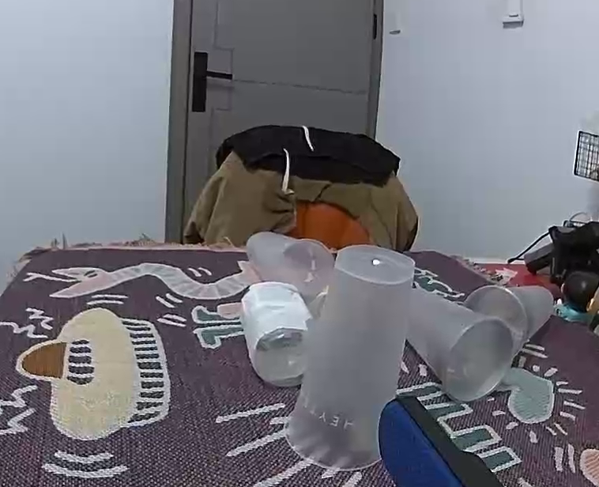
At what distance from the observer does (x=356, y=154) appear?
1343mm

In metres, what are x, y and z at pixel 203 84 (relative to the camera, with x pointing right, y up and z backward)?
(-0.355, 0.623, -1.809)

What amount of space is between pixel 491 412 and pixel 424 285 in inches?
12.54

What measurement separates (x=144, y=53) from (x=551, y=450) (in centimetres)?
179.6

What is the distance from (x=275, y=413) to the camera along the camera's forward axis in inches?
15.42

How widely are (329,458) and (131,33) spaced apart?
175.1cm

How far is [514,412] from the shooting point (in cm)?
43.1

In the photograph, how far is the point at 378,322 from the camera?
31.5cm

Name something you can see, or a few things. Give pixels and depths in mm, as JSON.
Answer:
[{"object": "frosted plastic cup", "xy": [352, 356], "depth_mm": 319}, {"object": "white bottle", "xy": [276, 333], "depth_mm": 413}]

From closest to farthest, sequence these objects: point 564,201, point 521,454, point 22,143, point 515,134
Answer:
point 521,454
point 564,201
point 515,134
point 22,143

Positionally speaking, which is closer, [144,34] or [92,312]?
[92,312]

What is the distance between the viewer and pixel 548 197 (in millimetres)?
1192

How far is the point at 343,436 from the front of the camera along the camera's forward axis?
1.083 feet

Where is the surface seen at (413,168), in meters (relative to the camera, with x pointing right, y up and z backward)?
(0.449, 0.283, -1.835)

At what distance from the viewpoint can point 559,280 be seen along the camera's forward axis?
715 mm

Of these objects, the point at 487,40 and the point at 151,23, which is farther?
the point at 151,23

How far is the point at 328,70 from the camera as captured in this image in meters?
1.96

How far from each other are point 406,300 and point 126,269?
17.38 inches
